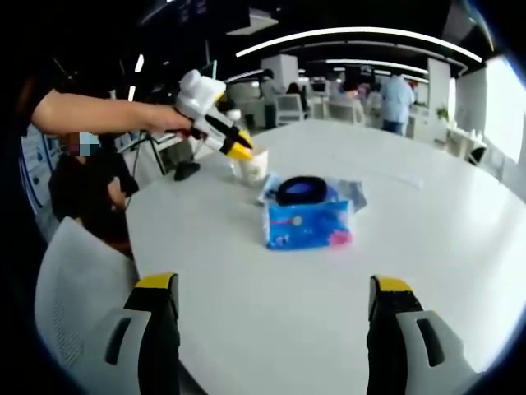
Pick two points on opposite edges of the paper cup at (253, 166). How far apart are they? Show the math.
True size ≈ 6.3 cm
Edges: (239, 166), (267, 166)
Size in the image = 267 - 239 = 28 px
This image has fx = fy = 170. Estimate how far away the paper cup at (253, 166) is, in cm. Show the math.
Depth = focal length × true size / size in the image = 170 × 6.3 / 28 = 38.2 cm
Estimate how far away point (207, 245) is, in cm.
27.7
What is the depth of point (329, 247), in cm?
24.8
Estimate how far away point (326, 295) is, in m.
0.187
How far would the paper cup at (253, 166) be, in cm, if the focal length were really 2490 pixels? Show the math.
Depth = focal length × true size / size in the image = 2490 × 6.3 / 28 = 560.2 cm
